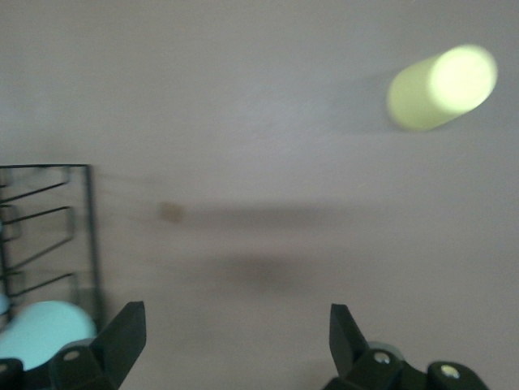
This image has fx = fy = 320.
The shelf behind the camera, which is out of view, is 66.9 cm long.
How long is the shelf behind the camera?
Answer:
66.9 cm
Would a 6 cm advance of the TCP along its approach vector fall short of the yellow cup at 442,87? True or false?
Answer:
True
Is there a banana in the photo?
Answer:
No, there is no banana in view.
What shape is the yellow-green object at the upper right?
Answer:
Roughly cylindrical
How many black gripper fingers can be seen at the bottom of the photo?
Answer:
Two
the holder at 49,236 less than 60 cm from the end effector fingertips
True or false?
Answer:
True
